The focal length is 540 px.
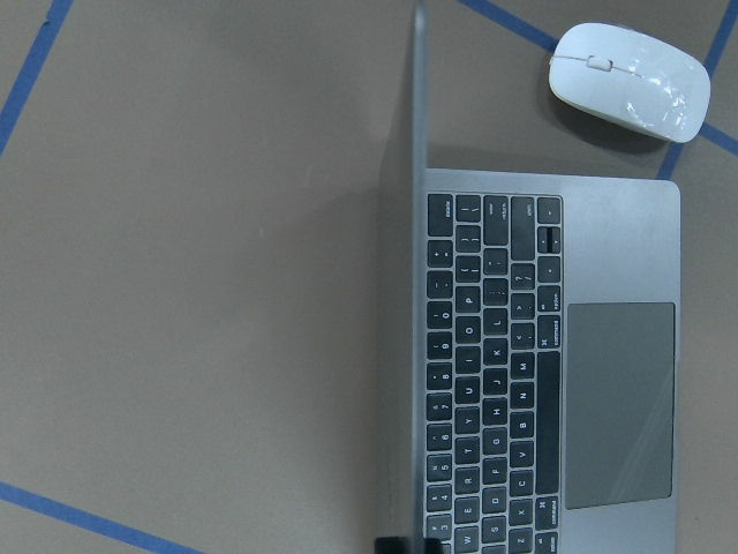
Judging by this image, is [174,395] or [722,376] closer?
[174,395]

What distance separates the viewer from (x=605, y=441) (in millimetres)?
349

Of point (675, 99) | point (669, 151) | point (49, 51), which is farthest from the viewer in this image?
point (669, 151)

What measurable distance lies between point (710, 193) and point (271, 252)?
0.312 metres

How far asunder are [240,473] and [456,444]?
0.458 feet

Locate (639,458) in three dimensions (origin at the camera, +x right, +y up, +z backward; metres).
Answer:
(0.181, -0.120, -0.357)

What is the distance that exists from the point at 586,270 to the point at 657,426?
0.122 meters

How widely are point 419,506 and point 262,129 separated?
0.838 ft

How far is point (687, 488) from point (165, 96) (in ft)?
1.463

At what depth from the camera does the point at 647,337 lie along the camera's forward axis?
35.1 centimetres

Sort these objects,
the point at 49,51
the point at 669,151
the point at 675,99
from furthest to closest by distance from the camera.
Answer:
the point at 669,151, the point at 675,99, the point at 49,51

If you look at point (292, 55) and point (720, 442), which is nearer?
point (292, 55)

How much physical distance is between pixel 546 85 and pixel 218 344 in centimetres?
27.7

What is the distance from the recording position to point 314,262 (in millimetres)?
346

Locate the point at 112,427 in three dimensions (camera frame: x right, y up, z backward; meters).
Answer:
(-0.160, -0.092, -0.333)

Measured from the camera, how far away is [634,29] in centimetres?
36.4

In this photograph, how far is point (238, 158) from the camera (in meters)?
0.336

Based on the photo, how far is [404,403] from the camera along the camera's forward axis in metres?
0.180

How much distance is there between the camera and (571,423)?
13.41 inches

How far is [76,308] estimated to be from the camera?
0.326 m

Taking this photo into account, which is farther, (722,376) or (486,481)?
(722,376)

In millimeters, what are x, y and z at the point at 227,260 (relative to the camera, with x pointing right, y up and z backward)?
(-89, 12, -338)

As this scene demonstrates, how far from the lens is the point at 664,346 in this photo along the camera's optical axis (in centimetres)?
35.6
